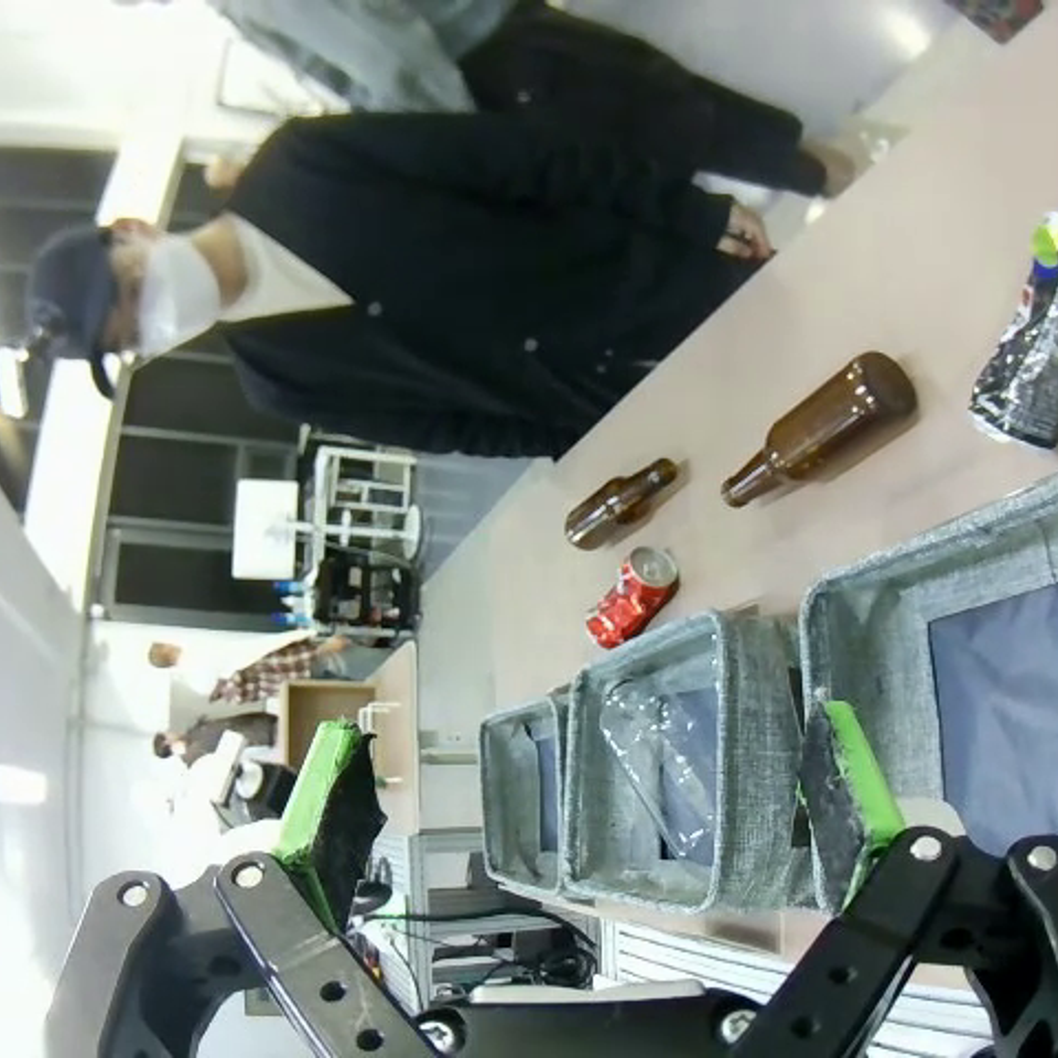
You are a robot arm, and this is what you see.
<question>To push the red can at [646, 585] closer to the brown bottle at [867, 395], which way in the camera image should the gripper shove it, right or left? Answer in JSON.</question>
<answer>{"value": "right"}</answer>
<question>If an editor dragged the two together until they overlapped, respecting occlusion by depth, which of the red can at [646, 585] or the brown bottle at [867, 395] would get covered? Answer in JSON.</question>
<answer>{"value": "the red can"}</answer>
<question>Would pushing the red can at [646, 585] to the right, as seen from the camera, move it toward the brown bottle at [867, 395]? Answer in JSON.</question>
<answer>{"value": "yes"}</answer>
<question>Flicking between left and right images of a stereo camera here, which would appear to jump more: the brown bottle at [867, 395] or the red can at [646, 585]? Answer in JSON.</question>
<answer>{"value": "the brown bottle"}</answer>
